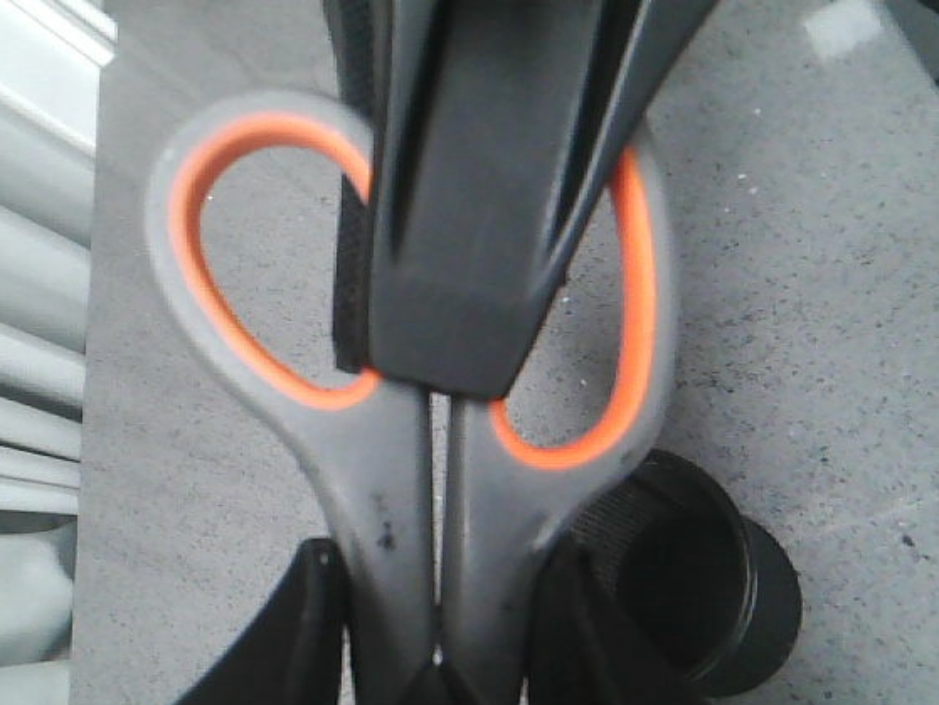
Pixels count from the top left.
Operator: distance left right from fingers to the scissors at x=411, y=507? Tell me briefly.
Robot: Taken left-right from the claw, the scissors at x=411, y=507 is located 0.4 cm left.
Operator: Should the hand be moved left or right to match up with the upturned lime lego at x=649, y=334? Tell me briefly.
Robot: I don't see any upturned lime lego in this image.
